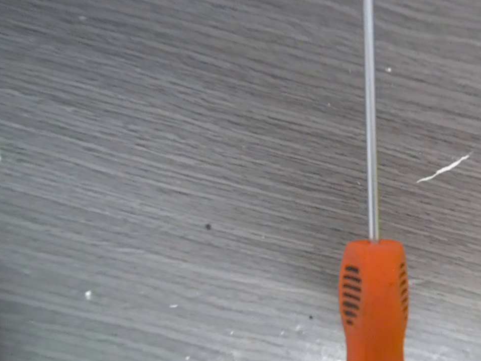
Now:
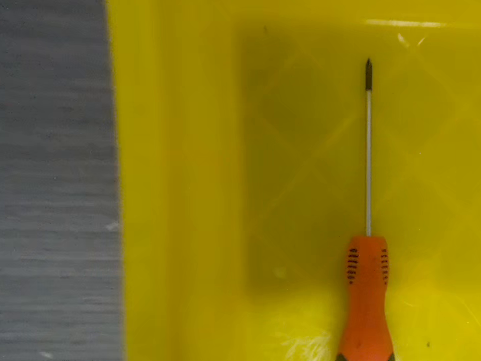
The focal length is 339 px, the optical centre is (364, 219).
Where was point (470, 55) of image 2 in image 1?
out of view
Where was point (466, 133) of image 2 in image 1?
out of view
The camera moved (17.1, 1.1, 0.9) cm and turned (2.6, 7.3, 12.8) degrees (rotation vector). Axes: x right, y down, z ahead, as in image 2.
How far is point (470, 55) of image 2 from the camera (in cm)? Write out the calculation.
In image 1: out of view, so can't triangulate
Depth by eye ~ 14.4 cm
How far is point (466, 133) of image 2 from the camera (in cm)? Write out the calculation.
In image 1: out of view, so can't triangulate
Depth by eye ~ 14.6 cm
